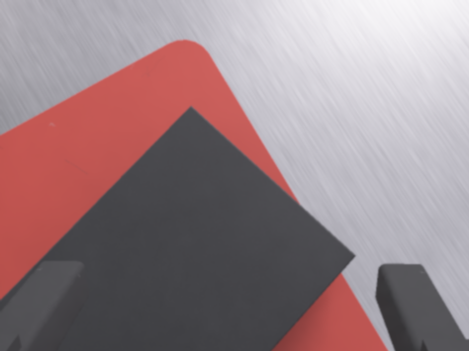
Query: What planar nudge makes the fingers point straight at point 109,104? In centimetres, please.
Result: left: 8.0, up: 2.2
Query: Must the jaws be moved left so they line up with the box near 190,265? Write 1 for yes and 0 for no.
Result: 1
Query: Point 454,188: left or right of the hand?
Result: right
Query: Along the gripper's pointing direction, how far is the fingertip plane from the box near 190,265? In centimetres, please. Just the number.
Result: 6.4
